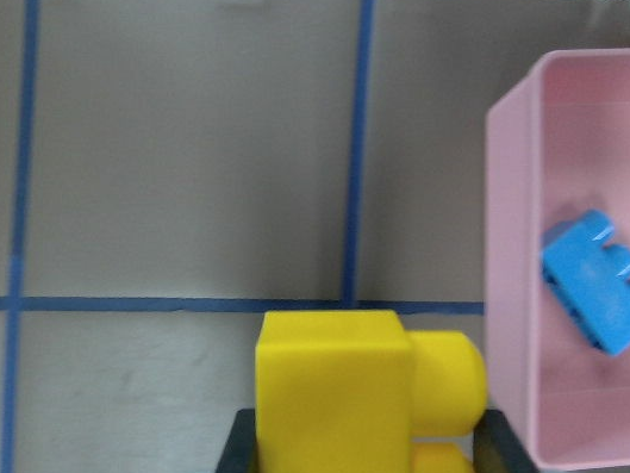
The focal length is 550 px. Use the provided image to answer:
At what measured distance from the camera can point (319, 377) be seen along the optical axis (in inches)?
5.09

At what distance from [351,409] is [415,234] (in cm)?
29.4

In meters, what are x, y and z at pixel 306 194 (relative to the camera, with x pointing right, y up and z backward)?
(-0.006, 0.031, -0.409)

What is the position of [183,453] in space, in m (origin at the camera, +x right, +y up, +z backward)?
(-0.096, -0.160, -0.410)

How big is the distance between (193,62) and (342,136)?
0.120 meters

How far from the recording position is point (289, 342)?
0.428 ft

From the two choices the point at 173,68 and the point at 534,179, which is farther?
the point at 173,68

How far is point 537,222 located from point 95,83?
0.314m

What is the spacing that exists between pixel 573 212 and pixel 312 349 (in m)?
0.351

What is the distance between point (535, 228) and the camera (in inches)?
12.62

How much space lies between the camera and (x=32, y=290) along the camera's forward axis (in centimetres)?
40.2

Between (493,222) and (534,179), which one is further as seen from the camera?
(493,222)

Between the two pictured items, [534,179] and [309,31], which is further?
[309,31]

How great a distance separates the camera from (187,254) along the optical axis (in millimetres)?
406

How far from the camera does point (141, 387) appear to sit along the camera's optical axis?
1.336 feet

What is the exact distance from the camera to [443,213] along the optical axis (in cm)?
41.3

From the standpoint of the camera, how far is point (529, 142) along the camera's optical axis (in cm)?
32.2

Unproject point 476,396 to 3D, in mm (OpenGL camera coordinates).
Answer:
(40, -40, -137)

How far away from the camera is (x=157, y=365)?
407 mm

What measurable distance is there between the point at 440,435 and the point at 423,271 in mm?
278

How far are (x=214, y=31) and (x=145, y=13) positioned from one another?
50 mm
